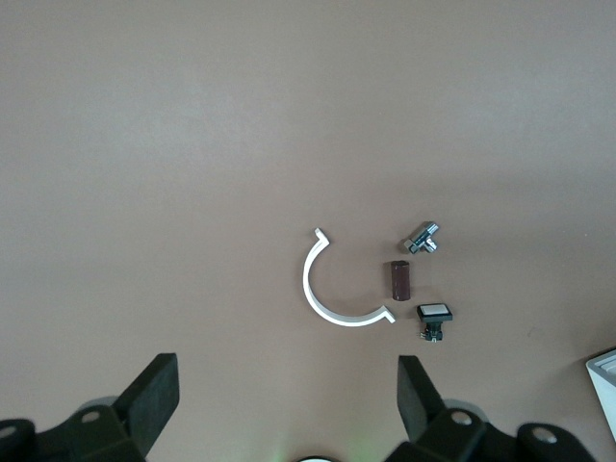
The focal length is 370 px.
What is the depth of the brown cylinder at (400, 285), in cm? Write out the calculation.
Actual size ~ 6.5 cm
Edge pixels: (400, 261), (401, 300)
Apparent size = sqrt((401 - 400)**2 + (300 - 261)**2) = 39 px
Depth = focal length * actual size / apparent size = 370 * 6.5 / 39 = 61.7 cm
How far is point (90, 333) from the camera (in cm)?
66.0
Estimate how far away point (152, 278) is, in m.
0.636
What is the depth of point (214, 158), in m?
0.589
